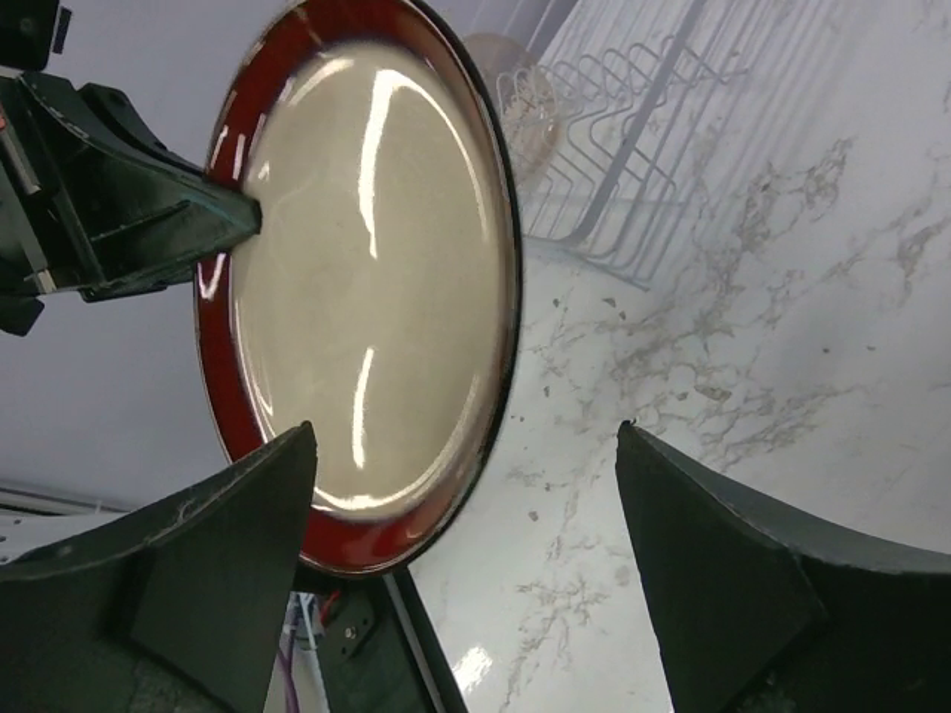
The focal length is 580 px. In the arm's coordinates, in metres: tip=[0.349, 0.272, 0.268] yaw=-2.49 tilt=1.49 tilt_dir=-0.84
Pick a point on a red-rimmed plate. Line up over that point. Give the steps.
Red-rimmed plate: at (361, 320)
Going straight down, the gripper lands at: (476, 443)
Gap right in the picture ≈ -0.047 m
Gap up in the picture ≈ 0.062 m
Picture right, in the arm's axes = (cos(yaw), sin(yaw)) = (cos(-2.49), sin(-2.49)) = (-0.795, -0.606)
Picture up, in the arm's axes = (-sin(yaw), cos(yaw)) = (0.606, -0.795)
Move = gap right × picture right + gap up × picture up = -0.047 × (-0.795, -0.606) + 0.062 × (0.606, -0.795) = (0.075, -0.021) m
New position = tip + move = (0.349, 0.272) + (0.075, -0.021) = (0.424, 0.251) m
Length of the move = √(0.075² + (-0.021)²) = 0.078 m
Lined up before the move (within 0.02 m)? 0.078 ≥ 0.02, so no
